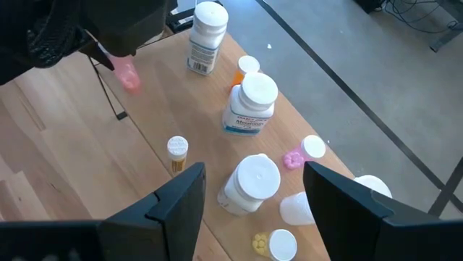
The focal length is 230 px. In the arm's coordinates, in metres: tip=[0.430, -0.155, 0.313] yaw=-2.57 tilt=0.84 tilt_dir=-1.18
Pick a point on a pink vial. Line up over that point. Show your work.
Pink vial: at (311, 149)
Spot straight below the gripper: (214, 214)
Offset right in the picture ≈ 0.095 m
Offset up in the picture ≈ 0.063 m
Picture right, in the arm's axes = (cos(yaw), sin(yaw)) = (cos(-2.57), sin(-2.57)) = (-0.841, -0.541)
Picture up, in the arm's axes = (-sin(yaw), cos(yaw)) = (0.541, -0.841)
Move = offset right * picture right + offset up * picture up = 0.095 * (-0.841, -0.541) + 0.063 * (0.541, -0.841) = (-0.046, -0.104) m
Target = tip + move = (0.430, -0.155) + (-0.046, -0.104) = (0.384, -0.259) m
Length of the move = sqrt((-0.046)^2 + (-0.104)^2) = 0.114 m
Lined up to begin with (within 0.02 m)? 0.114 >= 0.02, so no
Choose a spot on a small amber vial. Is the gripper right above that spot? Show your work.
Small amber vial: at (248, 62)
Spot straight below the gripper: (214, 214)
Offset right in the picture ≈ 0.026 m
Offset up in the picture ≈ 0.169 m
Picture right, in the arm's axes = (cos(yaw), sin(yaw)) = (cos(-2.57), sin(-2.57)) = (-0.841, -0.541)
Picture up, in the arm's axes = (-sin(yaw), cos(yaw)) = (0.541, -0.841)
Move = offset right * picture right + offset up * picture up = 0.026 * (-0.841, -0.541) + 0.169 * (0.541, -0.841) = (0.070, -0.156) m
Target = tip + move = (0.430, -0.155) + (0.070, -0.156) = (0.500, -0.311) m
Length of the move = sqrt(0.070^2 + (-0.156)^2) = 0.171 m
Lined up (within 0.02 m)? 0.171 >= 0.02, so no
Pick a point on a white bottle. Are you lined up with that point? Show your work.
White bottle: at (211, 14)
Spot straight below the gripper: (214, 214)
Offset right in the picture ≈ -0.025 m
Offset up in the picture ≈ 0.202 m
Picture right, in the arm's axes = (cos(yaw), sin(yaw)) = (cos(-2.57), sin(-2.57)) = (-0.841, -0.541)
Picture up, in the arm's axes = (-sin(yaw), cos(yaw)) = (0.541, -0.841)
Move = offset right * picture right + offset up * picture up = -0.025 * (-0.841, -0.541) + 0.202 * (0.541, -0.841) = (0.130, -0.156) m
Target = tip + move = (0.430, -0.155) + (0.130, -0.156) = (0.560, -0.311) m
Length of the move = sqrt(0.130^2 + (-0.156)^2) = 0.203 m
Lined up (within 0.02 m)? 0.203 >= 0.02, so no
